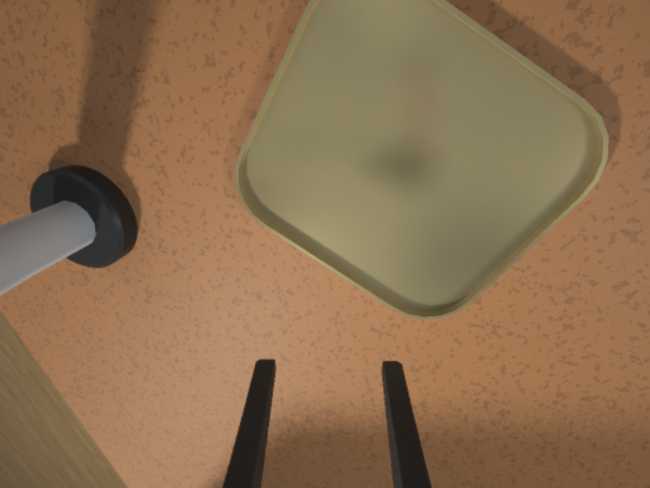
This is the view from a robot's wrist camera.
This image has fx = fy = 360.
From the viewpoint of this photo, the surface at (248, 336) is 13 inches away.
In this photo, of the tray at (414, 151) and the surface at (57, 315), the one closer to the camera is the tray at (414, 151).
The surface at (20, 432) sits 73 inches from the camera.
